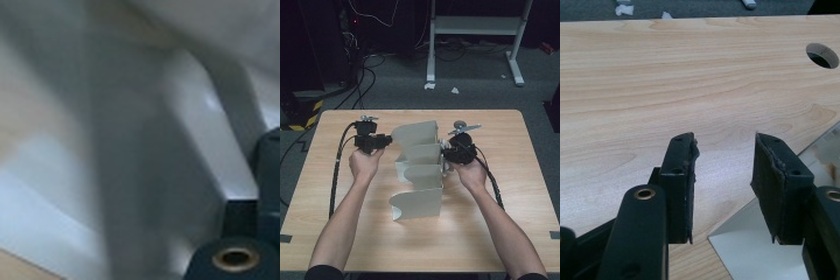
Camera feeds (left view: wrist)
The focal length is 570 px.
Q1. For this image, determine the depth of pixel column 50, row 250. (in cm)
A1. 21.1

Q2. Roughly how far is pixel column 32, row 229 from pixel column 78, row 188 in the actual scene? (in cm)
A2. 2.2

Q3. Where along the depth axis is pixel column 32, row 229, counting from the camera? (in cm)
A3. 21.8

